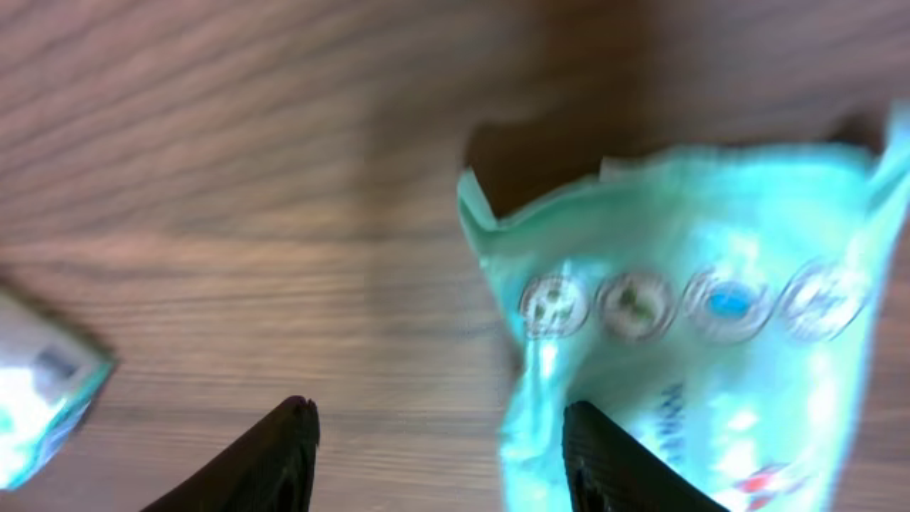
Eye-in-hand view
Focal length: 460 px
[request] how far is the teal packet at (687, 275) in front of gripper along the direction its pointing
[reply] 0.7 cm
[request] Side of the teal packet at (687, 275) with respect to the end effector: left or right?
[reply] right
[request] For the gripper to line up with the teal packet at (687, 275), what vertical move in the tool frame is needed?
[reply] up 3.1 cm
